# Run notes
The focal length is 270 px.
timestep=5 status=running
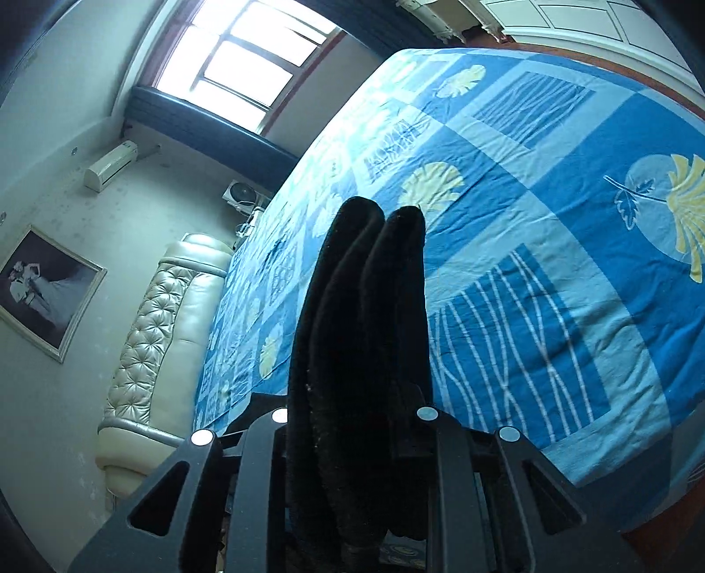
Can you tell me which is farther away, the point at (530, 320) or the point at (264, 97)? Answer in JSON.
{"result": "point at (264, 97)"}
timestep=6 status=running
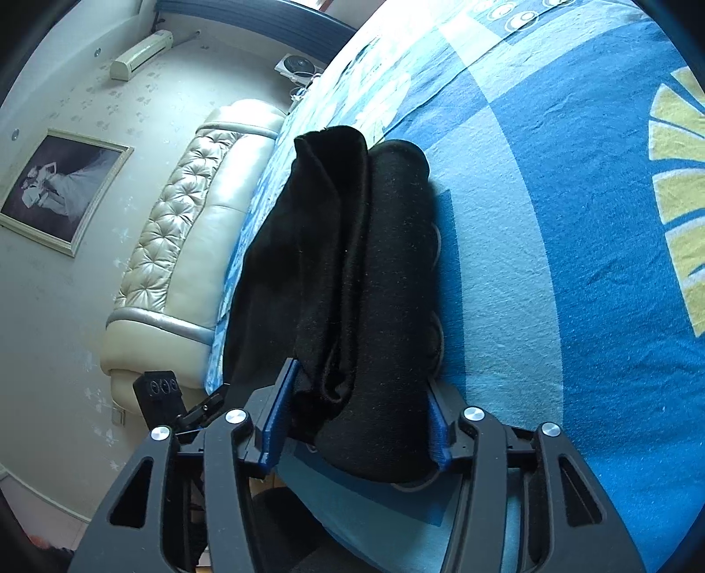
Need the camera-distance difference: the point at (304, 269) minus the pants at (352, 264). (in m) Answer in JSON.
{"result_m": 0.032}
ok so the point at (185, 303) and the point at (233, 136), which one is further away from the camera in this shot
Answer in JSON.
{"result": "point at (233, 136)"}
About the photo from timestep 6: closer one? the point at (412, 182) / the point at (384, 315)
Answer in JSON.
{"result": "point at (384, 315)"}
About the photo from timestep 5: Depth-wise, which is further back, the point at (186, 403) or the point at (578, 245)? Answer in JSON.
{"result": "point at (186, 403)"}
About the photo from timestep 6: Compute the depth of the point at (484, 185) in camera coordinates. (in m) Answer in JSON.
{"result_m": 0.104}
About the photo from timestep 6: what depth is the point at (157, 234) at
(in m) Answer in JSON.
{"result_m": 1.055}
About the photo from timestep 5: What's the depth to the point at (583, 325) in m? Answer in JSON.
{"result_m": 0.144}
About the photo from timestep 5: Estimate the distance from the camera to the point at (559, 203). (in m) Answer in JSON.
{"result_m": 0.187}
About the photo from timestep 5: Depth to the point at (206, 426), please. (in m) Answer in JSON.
{"result_m": 0.933}
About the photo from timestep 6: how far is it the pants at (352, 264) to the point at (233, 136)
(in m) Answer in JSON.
{"result_m": 1.740}
